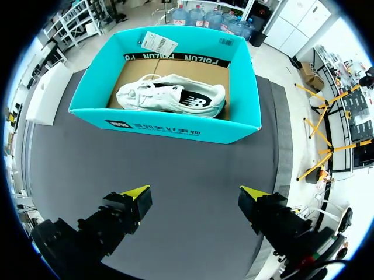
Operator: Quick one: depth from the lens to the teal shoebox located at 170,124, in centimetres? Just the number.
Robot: 21.5
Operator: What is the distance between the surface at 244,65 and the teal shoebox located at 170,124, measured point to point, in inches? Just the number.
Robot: 9.0
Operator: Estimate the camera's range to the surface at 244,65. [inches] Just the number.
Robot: 9.3
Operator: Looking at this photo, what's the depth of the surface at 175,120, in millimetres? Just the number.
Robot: 191
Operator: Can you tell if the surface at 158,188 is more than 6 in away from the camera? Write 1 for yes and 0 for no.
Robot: 1
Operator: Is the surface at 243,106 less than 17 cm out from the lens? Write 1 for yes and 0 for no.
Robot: 0
